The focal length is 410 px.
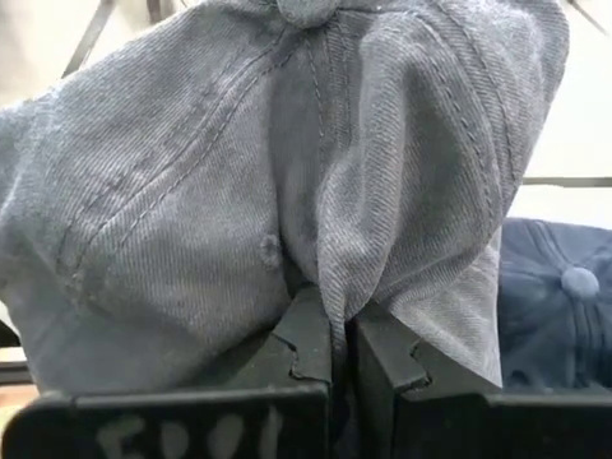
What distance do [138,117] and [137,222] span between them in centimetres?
2.8

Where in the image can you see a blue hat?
(585, 306)

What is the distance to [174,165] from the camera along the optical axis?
0.100 metres

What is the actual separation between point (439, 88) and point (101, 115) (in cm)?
8.0

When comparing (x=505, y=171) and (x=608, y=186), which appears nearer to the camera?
(x=505, y=171)

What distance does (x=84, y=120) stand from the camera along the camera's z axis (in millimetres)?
101

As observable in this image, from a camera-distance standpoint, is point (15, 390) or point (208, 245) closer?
point (208, 245)

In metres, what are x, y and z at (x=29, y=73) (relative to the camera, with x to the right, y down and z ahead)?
(-1.409, -0.797, 2.077)

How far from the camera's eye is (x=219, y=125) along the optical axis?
0.104 meters

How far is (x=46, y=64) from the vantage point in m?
2.143

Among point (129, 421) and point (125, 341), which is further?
point (125, 341)

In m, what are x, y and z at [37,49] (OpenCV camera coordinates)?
(-1.460, -0.981, 2.215)

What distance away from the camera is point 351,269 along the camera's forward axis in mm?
88

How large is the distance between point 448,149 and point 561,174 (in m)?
2.142

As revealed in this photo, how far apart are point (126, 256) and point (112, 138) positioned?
30 millimetres

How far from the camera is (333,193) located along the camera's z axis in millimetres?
98

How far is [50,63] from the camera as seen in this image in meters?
2.156

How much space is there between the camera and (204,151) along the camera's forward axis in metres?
0.102
